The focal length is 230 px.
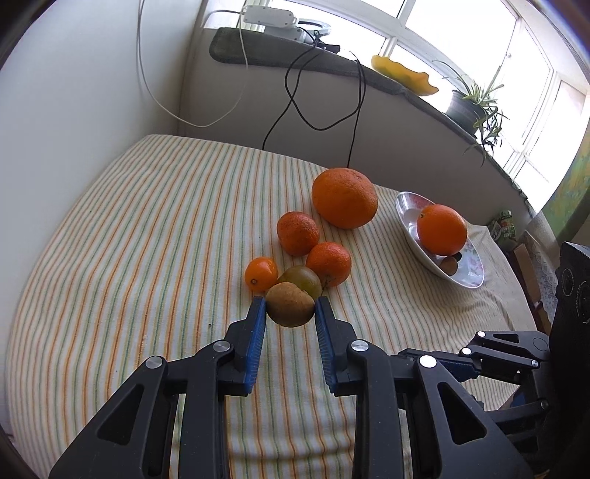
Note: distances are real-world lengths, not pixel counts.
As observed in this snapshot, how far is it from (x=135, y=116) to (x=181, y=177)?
0.149 m

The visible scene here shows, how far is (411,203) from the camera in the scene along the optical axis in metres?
0.300

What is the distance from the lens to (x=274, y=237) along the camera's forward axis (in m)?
0.205

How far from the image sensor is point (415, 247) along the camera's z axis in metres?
0.226

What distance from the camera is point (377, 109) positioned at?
41.5 centimetres

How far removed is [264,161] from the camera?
11.38 inches

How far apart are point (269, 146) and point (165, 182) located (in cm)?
32.0

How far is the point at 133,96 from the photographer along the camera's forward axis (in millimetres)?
201

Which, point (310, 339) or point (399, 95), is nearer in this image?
point (310, 339)

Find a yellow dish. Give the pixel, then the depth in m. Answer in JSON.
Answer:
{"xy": [404, 76], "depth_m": 0.360}

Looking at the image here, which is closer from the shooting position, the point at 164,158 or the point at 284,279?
the point at 284,279

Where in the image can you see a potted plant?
(468, 107)

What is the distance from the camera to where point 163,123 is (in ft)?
1.083

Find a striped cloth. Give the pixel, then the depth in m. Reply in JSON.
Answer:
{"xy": [148, 240], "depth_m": 0.158}

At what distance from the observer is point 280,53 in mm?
321

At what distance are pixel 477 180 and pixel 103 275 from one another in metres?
0.908

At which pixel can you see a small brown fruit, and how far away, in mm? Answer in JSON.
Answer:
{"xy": [449, 264], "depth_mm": 230}

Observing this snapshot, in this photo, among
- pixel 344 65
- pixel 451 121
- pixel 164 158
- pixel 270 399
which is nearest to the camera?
pixel 270 399

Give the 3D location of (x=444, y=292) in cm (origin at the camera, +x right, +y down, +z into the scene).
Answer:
(19.1, 5.9, 22.8)

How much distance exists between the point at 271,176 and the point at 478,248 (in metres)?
0.440

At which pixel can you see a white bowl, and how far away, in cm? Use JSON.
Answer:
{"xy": [409, 214], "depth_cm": 29.1}

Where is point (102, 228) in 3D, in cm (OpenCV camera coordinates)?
(-16.5, -1.5, 14.8)

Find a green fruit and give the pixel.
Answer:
(302, 281)
